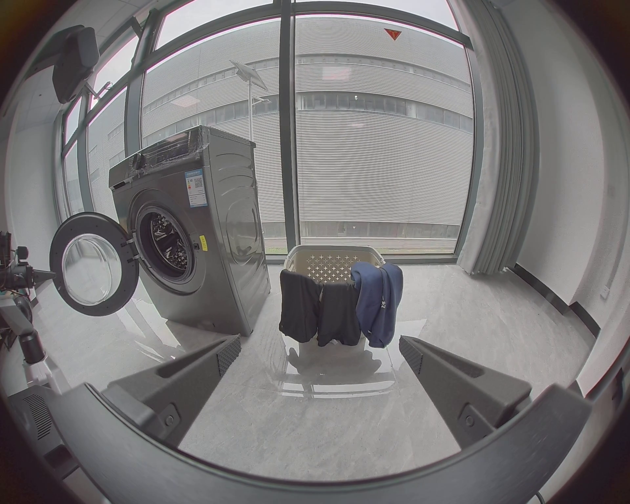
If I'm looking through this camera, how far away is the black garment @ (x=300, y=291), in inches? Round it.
approx. 22 in
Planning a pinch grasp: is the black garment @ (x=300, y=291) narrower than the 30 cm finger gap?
yes
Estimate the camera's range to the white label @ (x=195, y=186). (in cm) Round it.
approx. 41 cm
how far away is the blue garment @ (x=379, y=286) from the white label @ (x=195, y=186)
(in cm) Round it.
approx. 64 cm
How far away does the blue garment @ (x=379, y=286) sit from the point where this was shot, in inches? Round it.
approx. 20 in
